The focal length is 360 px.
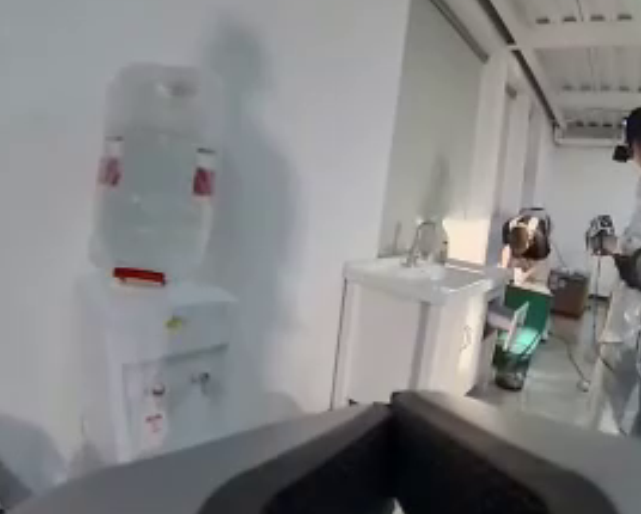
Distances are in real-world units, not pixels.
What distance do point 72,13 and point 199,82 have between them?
1.250ft

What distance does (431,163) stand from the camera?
87.21 inches

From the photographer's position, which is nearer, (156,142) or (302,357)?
(156,142)

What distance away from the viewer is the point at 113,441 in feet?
2.14

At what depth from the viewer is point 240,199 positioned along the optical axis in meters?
1.10

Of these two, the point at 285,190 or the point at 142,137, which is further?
the point at 285,190

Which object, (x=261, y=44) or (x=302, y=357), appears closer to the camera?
(x=261, y=44)

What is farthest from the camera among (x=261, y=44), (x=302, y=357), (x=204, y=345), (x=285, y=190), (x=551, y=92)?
(x=551, y=92)

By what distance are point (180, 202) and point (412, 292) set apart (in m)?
0.91

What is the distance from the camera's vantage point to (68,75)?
0.69 meters

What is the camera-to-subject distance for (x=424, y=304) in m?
1.30

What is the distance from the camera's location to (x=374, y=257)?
1.70 metres

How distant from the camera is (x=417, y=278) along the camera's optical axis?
1450 millimetres

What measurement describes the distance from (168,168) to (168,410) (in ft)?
1.66

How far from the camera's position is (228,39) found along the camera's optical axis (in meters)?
0.95

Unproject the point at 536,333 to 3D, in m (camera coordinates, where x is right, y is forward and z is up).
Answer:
(1.423, 2.129, -0.543)

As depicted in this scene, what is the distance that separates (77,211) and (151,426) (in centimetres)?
51.0

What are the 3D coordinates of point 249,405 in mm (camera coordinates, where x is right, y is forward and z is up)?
(-259, 1271, -535)

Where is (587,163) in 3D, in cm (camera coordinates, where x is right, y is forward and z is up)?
(326.2, 359.6, 110.7)

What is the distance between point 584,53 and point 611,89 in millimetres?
921

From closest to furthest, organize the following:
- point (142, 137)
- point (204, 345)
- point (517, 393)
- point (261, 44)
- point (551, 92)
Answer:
point (142, 137)
point (204, 345)
point (261, 44)
point (517, 393)
point (551, 92)

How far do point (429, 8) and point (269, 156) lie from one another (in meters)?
1.69

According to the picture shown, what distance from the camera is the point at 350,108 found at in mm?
1390
